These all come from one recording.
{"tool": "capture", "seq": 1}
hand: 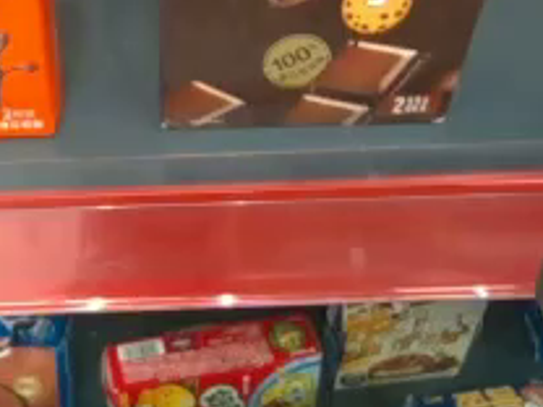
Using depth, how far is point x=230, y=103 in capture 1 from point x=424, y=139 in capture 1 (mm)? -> 60
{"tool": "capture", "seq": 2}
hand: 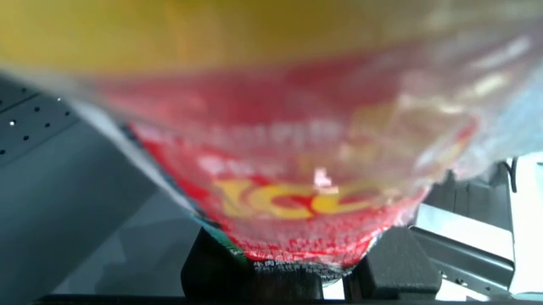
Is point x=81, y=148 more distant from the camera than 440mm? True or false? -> False
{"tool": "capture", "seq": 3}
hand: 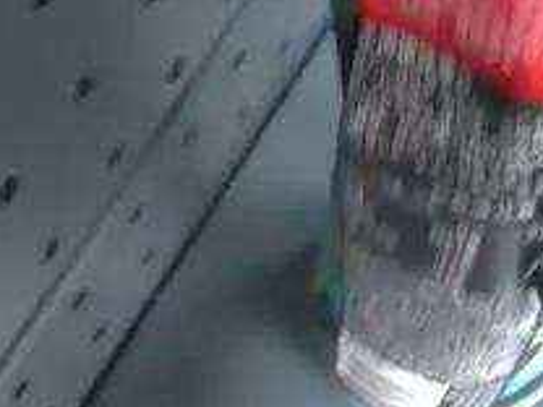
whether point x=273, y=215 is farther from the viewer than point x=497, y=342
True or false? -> True
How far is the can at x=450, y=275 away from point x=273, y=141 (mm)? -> 133
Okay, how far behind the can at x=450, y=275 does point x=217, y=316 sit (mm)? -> 99
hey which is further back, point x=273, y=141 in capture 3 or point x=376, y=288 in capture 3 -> point x=273, y=141 in capture 3
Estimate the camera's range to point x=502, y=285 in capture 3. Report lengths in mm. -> 137
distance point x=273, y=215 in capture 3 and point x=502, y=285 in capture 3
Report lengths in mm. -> 120
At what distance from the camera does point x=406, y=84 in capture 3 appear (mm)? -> 114
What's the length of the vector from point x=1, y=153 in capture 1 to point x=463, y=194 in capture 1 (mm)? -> 142
